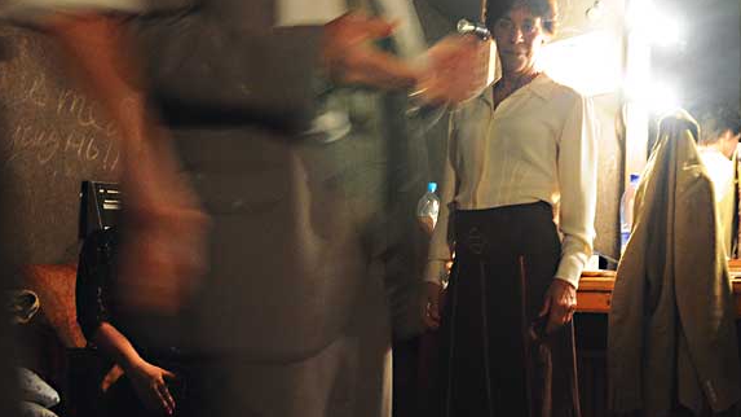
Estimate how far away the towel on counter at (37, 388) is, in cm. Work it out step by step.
Edges: (22, 396), (60, 396)
Actual size ≈ 10.1 cm
Size in pixels = 60 − 22 = 38 px
Focal length ≈ 990 px
Depth = focal length × actual size ÷ size in pixels = 990 × 10.1 ÷ 38 = 263.1 cm
